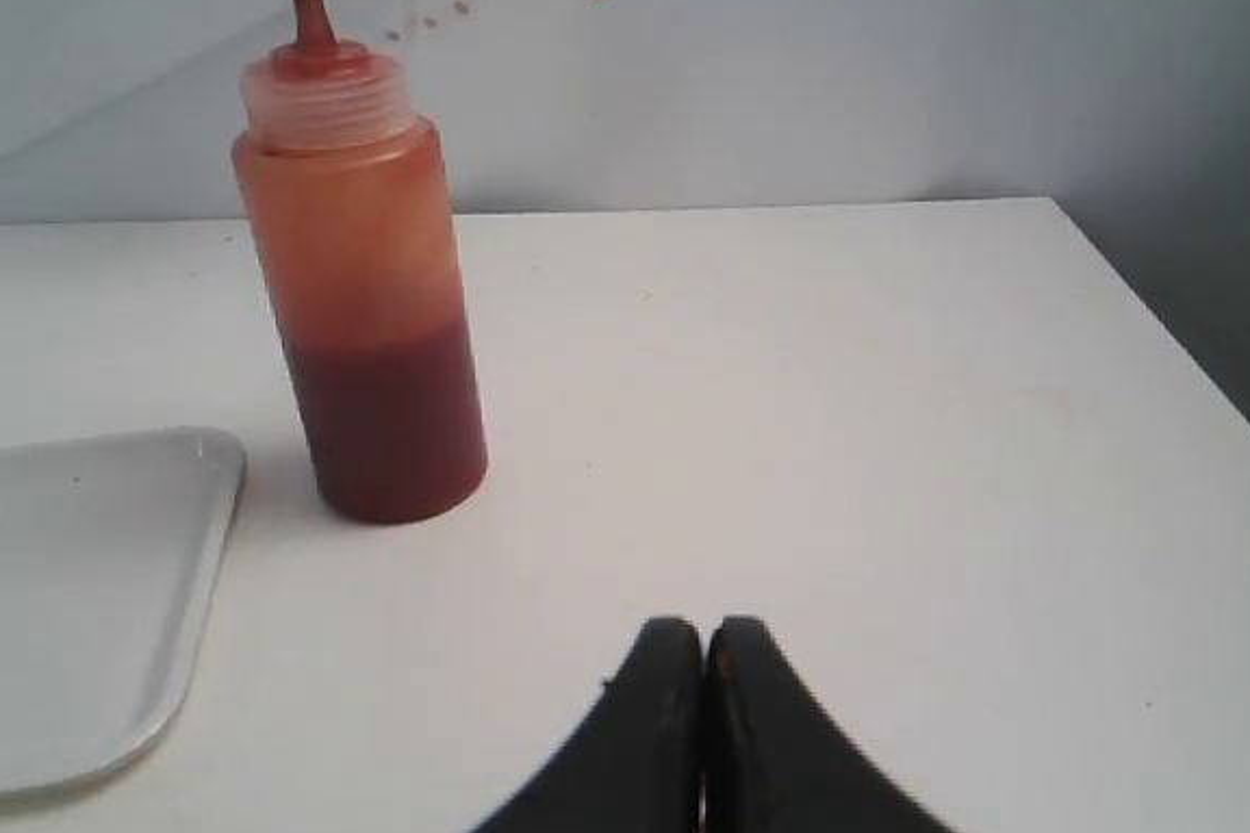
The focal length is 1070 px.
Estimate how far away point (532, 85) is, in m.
0.747
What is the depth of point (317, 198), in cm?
37.6
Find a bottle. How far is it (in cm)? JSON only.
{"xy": [365, 300], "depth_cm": 39.9}
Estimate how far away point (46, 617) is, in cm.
40.1
